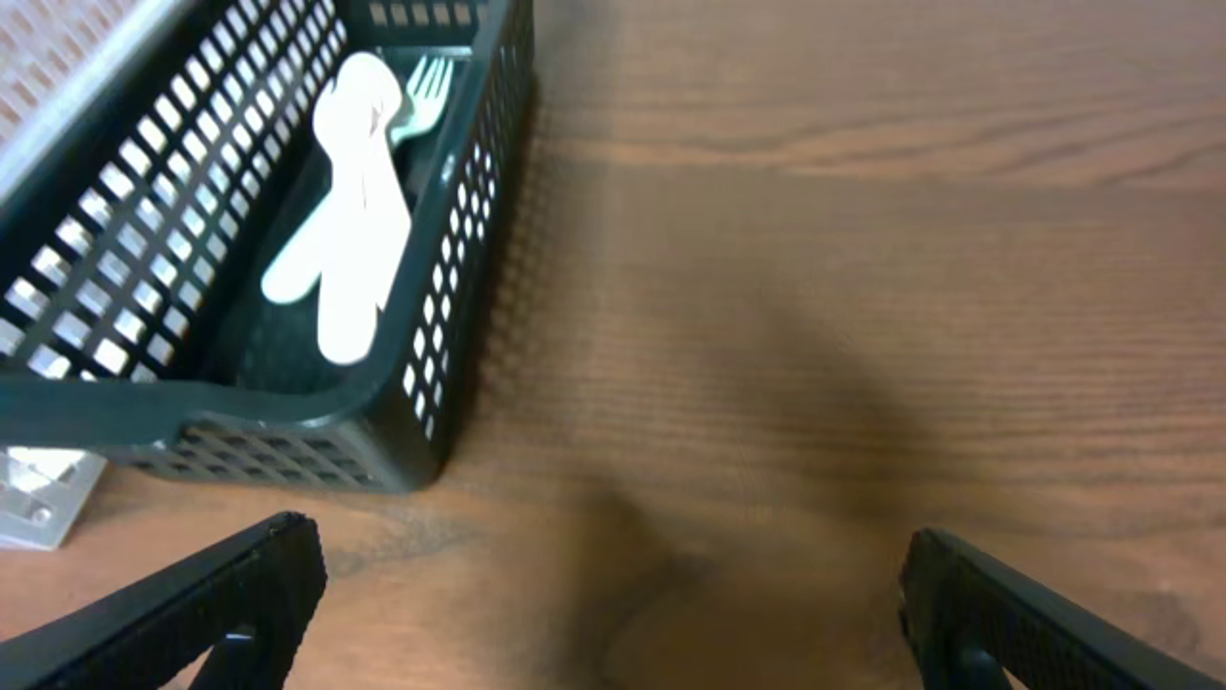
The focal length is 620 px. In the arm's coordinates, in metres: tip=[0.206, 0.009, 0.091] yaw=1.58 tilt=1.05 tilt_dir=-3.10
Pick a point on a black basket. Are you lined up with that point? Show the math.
Black basket: at (100, 353)
Spot straight below the gripper: (631, 671)
Error right in the image ≈ -0.167 m
Error up in the image ≈ 0.084 m
Image right, in the arm's axes = (cos(yaw), sin(yaw)) = (cos(1.58), sin(1.58)) = (-0.009, 1.000)
Image up, in the arm's axes = (-sin(yaw), cos(yaw)) = (-1.000, -0.009)
Move = error right × image right + error up × image up = -0.167 × (-0.009, 1.000) + 0.084 × (-1.000, -0.009) = (-0.082, -0.168) m
New position = tip + move = (0.206, 0.009) + (-0.082, -0.168) = (0.124, -0.159) m
Length of the move = √((-0.082)² + (-0.168)²) = 0.187 m
Lined up (within 0.02 m)? 0.187 ≥ 0.02, so no
